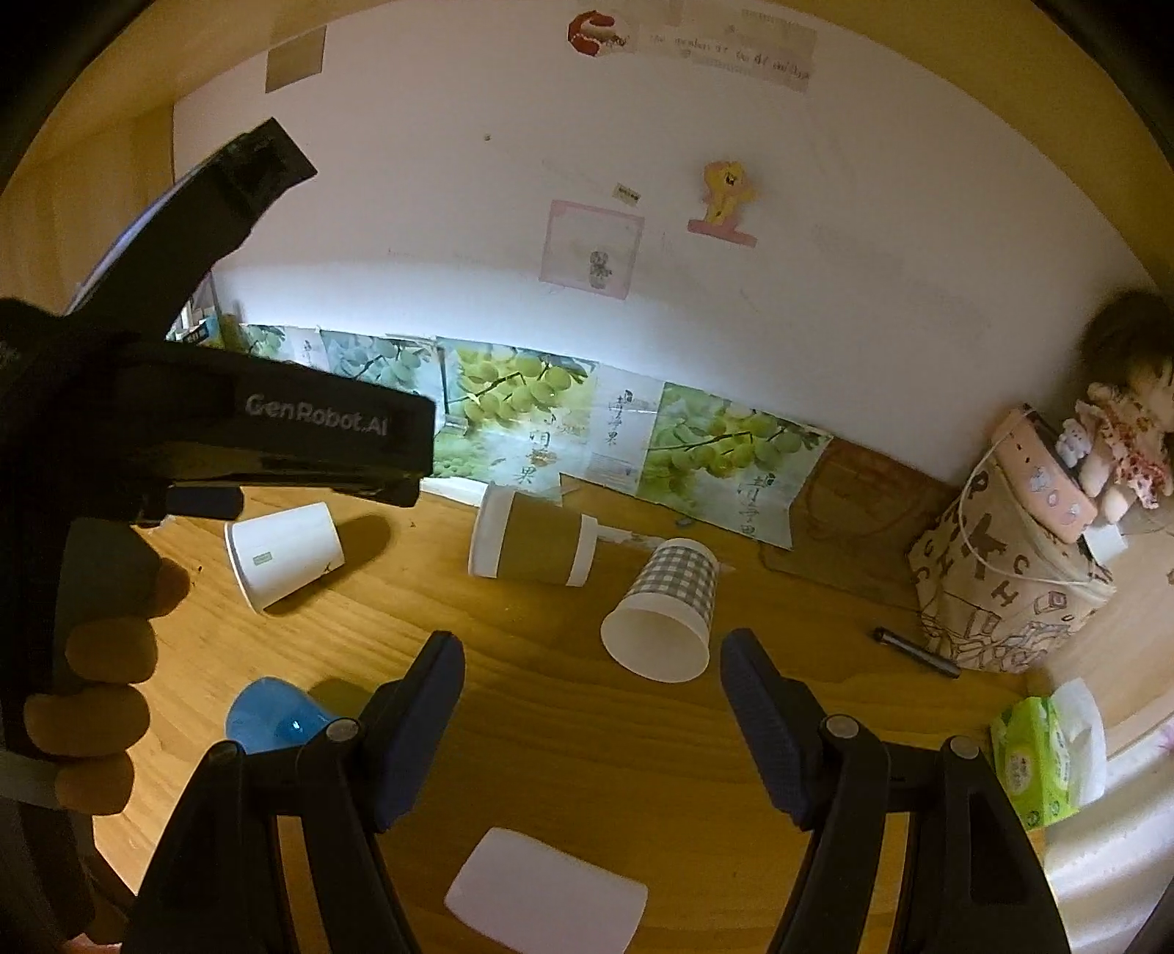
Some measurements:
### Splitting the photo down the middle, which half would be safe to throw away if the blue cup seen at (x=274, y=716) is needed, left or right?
right

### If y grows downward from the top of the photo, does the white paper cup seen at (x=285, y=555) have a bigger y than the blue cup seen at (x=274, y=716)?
no

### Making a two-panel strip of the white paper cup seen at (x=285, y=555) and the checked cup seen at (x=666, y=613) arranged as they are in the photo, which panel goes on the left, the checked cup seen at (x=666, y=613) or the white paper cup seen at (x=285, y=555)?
the white paper cup

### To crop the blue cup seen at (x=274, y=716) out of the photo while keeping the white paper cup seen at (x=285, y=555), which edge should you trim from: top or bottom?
bottom

